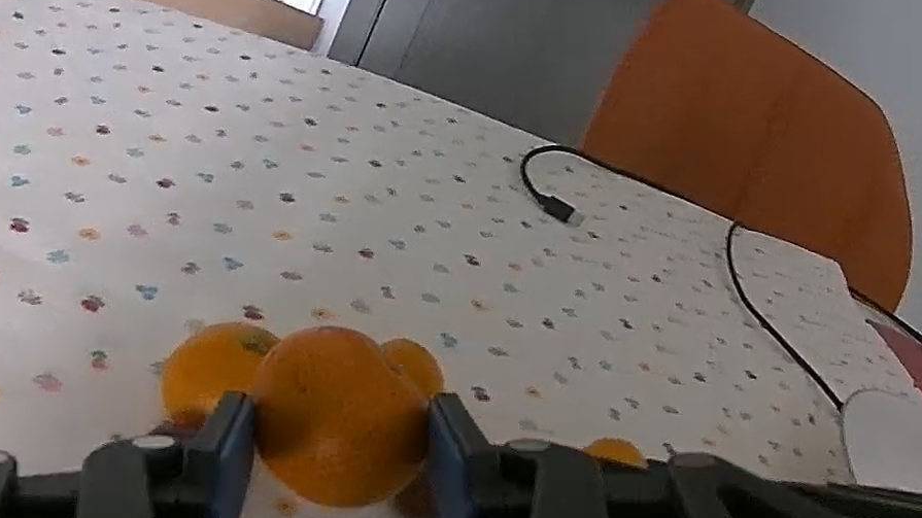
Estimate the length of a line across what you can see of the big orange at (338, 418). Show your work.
Actual size ≈ 3.4 cm
Opposite edges: (338, 327), (338, 506)
Size in pixels = 506 - 327 = 179 px
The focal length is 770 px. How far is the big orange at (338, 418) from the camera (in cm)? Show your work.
Distance = focal length × actual size / size in pixels = 770 × 3.4 / 179 = 14.6 cm
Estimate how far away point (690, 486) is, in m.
0.088
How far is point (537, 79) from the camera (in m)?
1.739
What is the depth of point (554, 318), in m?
0.343
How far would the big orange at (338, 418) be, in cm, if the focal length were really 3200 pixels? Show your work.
Distance = focal length × actual size / size in pixels = 3200 × 3.4 / 179 = 60.8 cm
